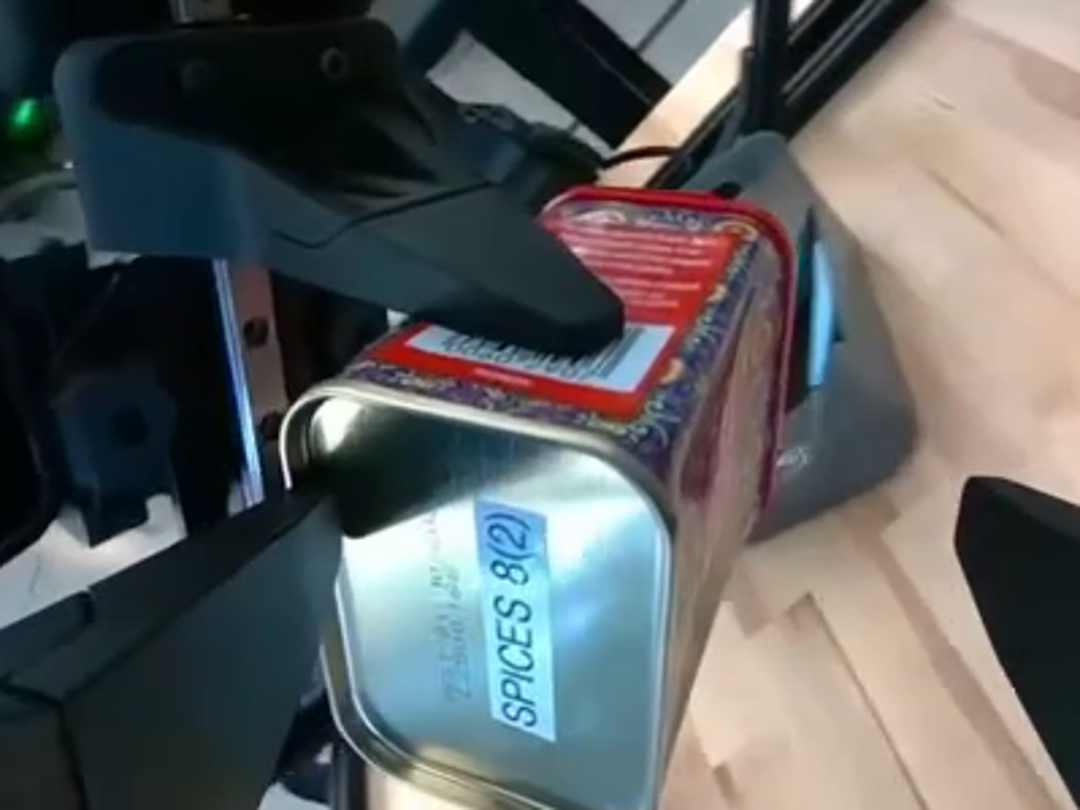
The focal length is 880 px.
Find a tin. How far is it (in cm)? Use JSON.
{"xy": [556, 478], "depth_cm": 9.5}
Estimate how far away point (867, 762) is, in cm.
36.3
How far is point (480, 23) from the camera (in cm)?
93.6
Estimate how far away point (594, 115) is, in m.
1.026
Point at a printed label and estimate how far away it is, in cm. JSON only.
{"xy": [510, 529], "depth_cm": 10.0}
